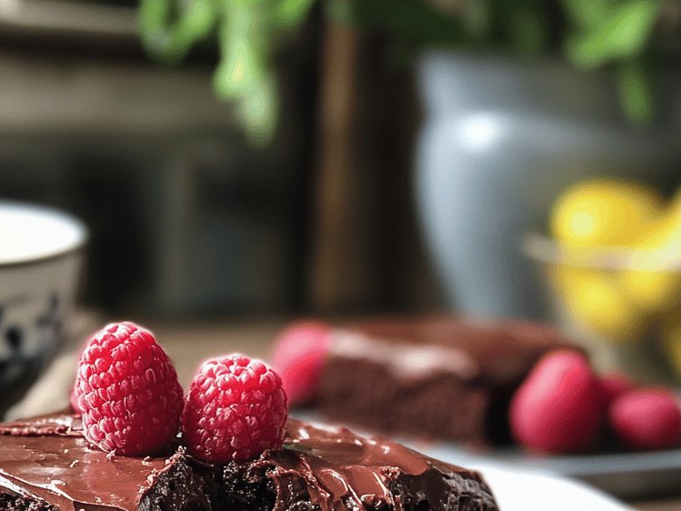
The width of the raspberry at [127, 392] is 22 mm.
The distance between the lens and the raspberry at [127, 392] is 344 mm.
